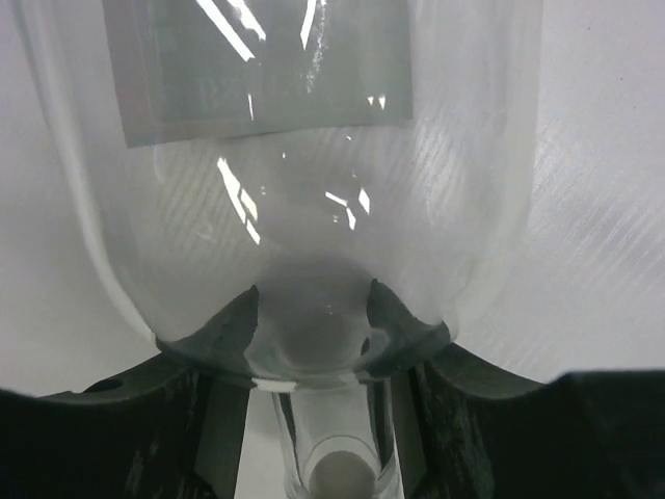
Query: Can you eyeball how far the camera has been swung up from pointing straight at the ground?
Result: 18 deg
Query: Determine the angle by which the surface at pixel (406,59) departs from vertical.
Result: 90 deg
